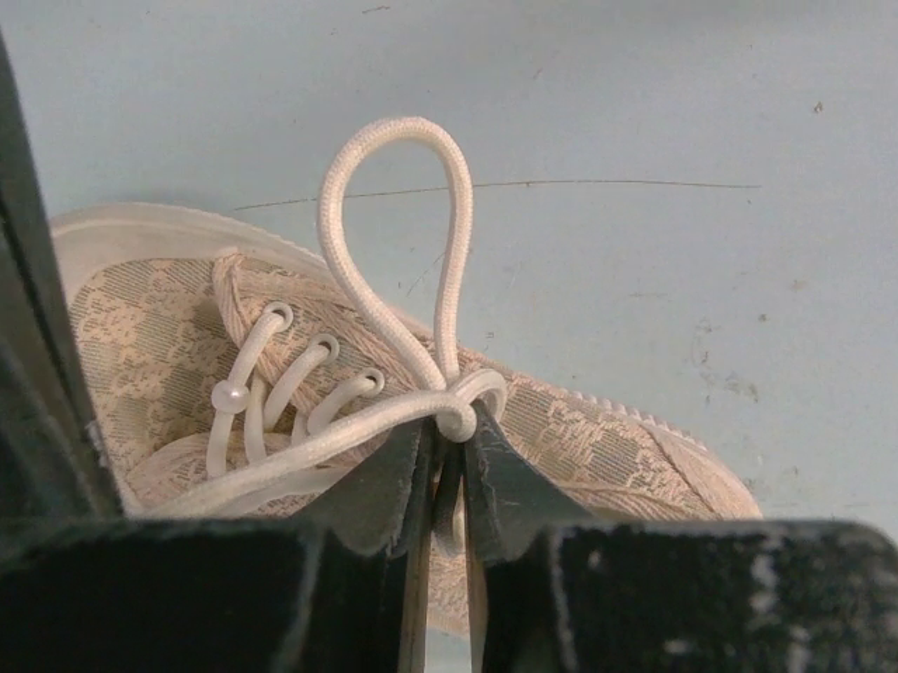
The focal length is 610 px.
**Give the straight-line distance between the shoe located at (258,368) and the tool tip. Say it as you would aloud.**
six centimetres

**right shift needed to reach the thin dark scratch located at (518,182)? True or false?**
true

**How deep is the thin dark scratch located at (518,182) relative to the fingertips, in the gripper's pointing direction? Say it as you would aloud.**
ten centimetres

